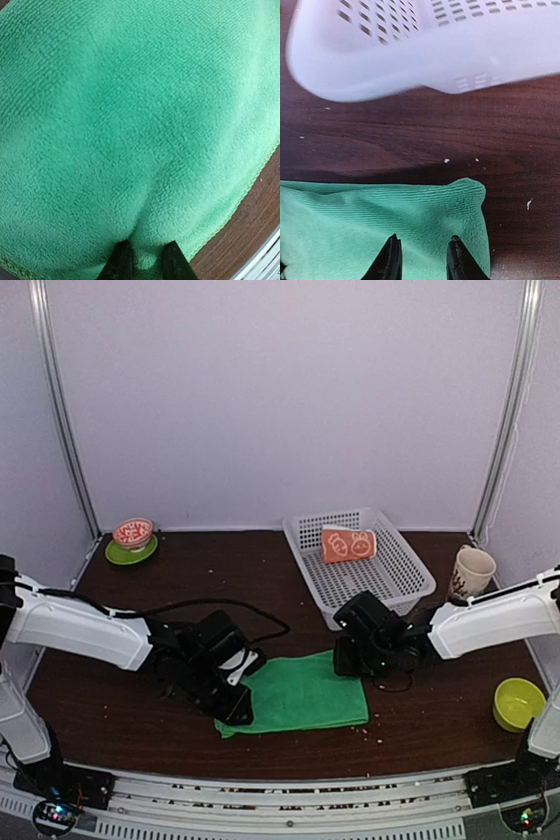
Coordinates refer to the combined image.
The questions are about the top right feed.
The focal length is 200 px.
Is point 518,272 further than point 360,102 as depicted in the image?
No

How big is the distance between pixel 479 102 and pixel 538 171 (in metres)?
0.066

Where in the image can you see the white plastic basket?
(406, 65)

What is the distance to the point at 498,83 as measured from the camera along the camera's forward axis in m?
0.136

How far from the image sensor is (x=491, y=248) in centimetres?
12.0

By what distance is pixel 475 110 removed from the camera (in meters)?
0.140

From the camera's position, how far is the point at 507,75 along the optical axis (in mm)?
132

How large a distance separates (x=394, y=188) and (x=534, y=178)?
0.100 m

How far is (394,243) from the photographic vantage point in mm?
84

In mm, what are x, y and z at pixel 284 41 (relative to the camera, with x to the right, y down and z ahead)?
(-234, -169, 256)

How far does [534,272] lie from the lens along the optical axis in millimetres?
105

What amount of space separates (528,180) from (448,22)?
0.144 m

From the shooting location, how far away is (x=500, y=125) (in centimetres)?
13.2

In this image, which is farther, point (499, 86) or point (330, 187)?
point (330, 187)

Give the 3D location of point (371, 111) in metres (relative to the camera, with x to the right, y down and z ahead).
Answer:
(-0.042, -0.025, 0.168)

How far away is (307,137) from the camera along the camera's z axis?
191 mm

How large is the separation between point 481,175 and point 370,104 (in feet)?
0.360
